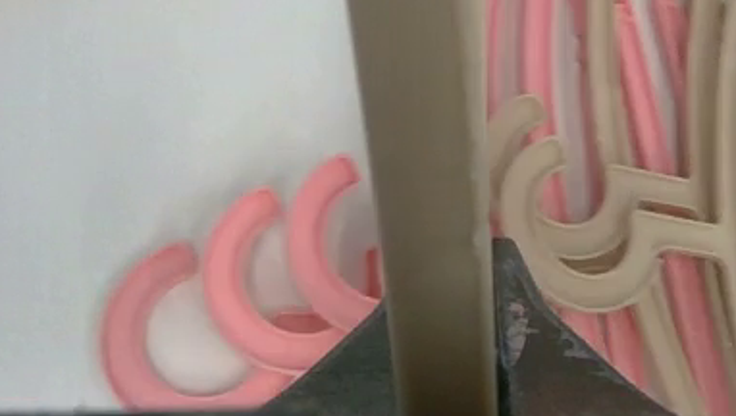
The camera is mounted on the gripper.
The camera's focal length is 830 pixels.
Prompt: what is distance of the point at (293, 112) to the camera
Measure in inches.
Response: Somewhere near 15.0 in.

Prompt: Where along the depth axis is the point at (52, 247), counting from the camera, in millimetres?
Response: 344 mm or so.

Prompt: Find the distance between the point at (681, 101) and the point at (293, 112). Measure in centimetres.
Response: My estimate is 19.9 cm.

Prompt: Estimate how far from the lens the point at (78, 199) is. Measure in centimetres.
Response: The camera is 35.2 cm from the point at (78, 199).

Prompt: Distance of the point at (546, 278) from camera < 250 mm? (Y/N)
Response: N

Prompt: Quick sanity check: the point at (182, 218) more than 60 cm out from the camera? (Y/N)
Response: N

